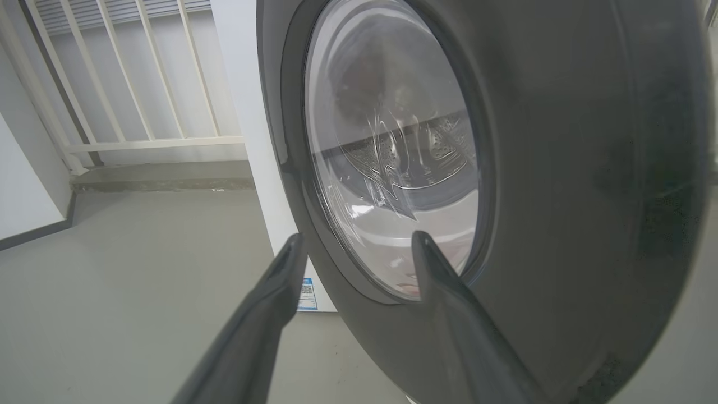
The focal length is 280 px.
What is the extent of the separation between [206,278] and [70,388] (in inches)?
15.12

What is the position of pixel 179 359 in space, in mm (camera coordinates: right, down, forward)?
(-427, 334, 627)

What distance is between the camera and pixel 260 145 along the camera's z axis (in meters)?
0.484

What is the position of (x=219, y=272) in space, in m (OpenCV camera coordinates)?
(-0.460, 0.177, 0.879)

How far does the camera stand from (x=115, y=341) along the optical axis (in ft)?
2.211

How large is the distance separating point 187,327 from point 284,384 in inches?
13.02

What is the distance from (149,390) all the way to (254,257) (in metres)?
0.443

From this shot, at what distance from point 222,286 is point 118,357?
0.937 ft

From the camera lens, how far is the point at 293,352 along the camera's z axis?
2.077ft

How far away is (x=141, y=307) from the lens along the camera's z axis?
769 mm

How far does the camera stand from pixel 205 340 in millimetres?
659

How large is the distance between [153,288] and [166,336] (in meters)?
0.225

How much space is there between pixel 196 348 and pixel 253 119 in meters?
0.546

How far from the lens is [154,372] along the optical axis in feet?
1.979

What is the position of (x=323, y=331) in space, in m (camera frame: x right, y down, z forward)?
(-0.094, 0.281, 0.675)

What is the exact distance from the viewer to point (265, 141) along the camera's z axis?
0.479 metres

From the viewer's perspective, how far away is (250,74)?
0.429m

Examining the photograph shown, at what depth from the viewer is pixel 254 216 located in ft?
3.829
